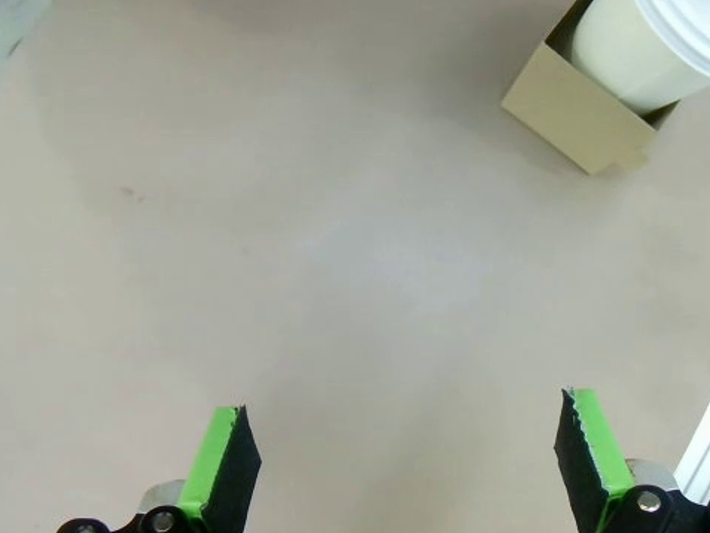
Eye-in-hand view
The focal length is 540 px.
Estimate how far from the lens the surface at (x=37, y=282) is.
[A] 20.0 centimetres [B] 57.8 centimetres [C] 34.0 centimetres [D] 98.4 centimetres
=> C
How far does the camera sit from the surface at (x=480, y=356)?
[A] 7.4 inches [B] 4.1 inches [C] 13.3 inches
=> C
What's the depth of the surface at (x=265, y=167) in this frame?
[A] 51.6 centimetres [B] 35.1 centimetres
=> B
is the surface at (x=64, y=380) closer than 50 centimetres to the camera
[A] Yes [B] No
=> A
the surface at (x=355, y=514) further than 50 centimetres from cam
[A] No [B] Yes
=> A
